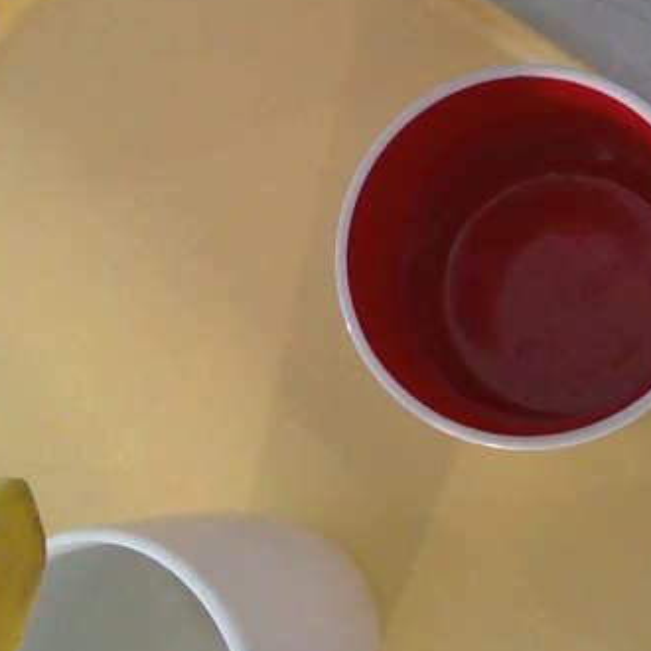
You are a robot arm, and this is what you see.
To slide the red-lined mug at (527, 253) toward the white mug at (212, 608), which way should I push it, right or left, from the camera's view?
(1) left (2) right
(1)
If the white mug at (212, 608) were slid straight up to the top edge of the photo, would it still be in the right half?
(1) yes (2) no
(2)
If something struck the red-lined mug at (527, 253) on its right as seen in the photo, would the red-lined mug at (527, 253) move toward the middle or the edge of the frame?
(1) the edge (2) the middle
(2)
